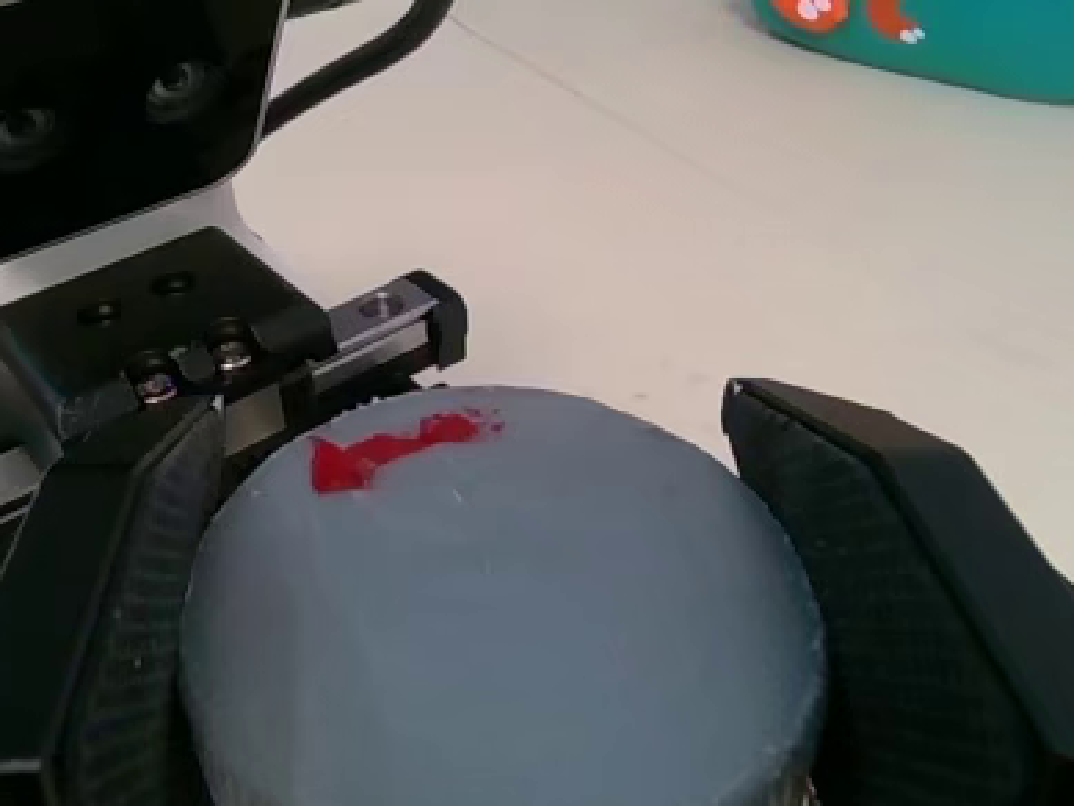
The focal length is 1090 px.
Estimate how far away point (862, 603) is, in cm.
7.4
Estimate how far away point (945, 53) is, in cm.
54.8
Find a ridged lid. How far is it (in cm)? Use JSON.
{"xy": [490, 630], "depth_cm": 8.0}
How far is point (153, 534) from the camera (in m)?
0.08
